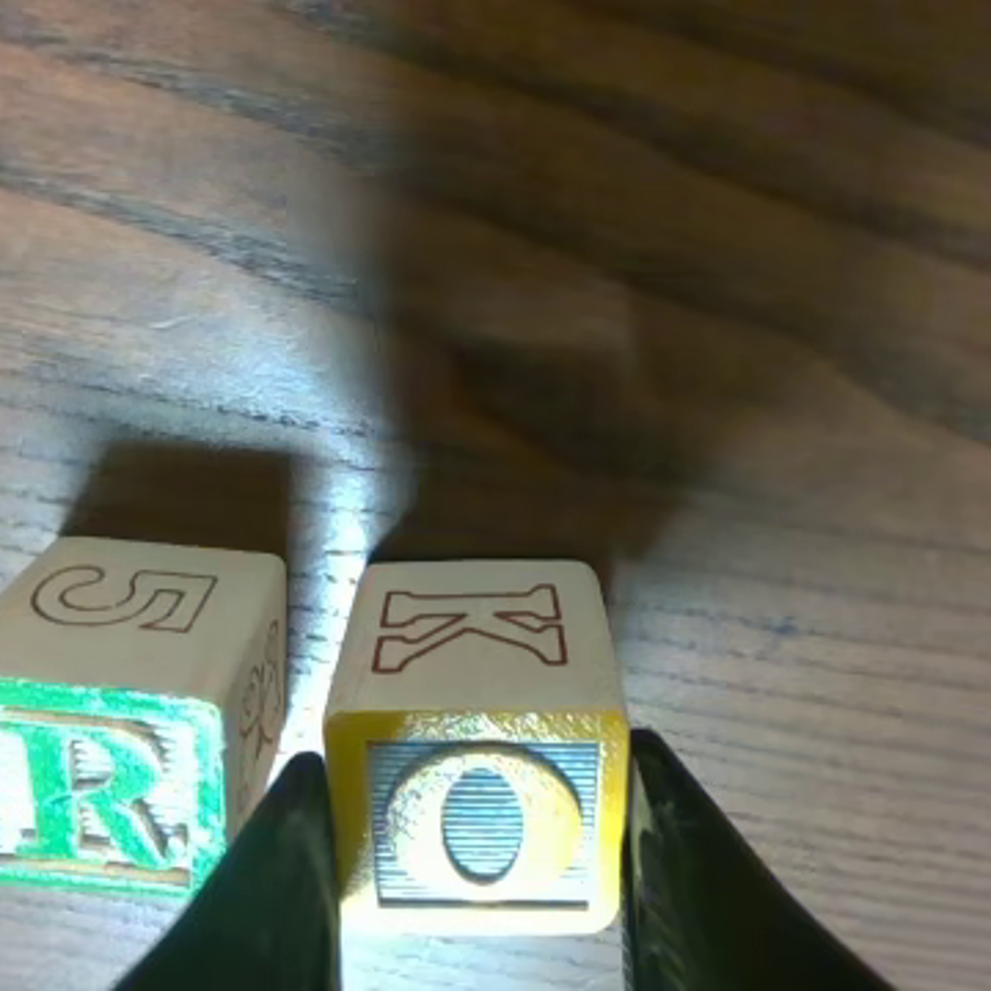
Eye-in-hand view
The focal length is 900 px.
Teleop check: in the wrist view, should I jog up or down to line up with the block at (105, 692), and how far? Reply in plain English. Target offset 17 millimetres up.
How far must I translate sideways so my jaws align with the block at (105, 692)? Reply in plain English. Approximately 34 millimetres left.
